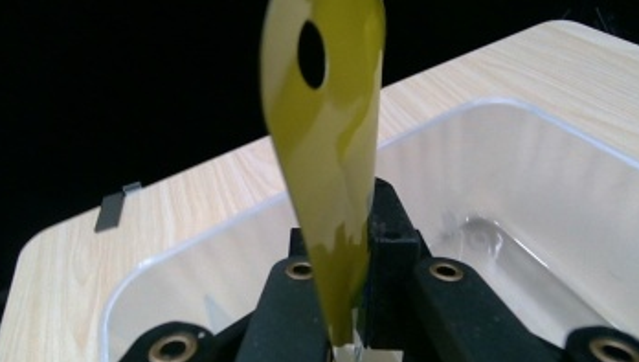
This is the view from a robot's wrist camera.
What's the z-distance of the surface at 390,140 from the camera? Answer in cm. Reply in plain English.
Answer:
Looking through the camera, the surface at 390,140 is about 21.7 centimetres away.
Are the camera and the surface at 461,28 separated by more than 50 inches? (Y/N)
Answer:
N.
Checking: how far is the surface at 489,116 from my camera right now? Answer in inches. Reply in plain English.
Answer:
The surface at 489,116 is at a depth of 8.9 inches.
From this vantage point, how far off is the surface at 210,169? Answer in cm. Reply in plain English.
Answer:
The surface at 210,169 has a depth from the camera of 38.2 centimetres.
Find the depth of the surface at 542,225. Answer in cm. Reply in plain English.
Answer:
The z-distance from the camera to the surface at 542,225 is 23.8 centimetres.
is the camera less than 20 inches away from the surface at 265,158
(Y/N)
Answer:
Y.
